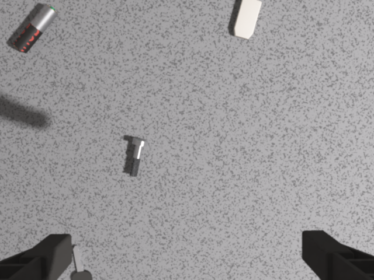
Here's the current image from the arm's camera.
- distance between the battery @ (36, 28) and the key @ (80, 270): 9.6 in
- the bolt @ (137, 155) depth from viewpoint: 13.4 in
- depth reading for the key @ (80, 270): 14.1 in
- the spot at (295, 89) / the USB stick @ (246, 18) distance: 3.3 in
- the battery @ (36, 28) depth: 12.9 in
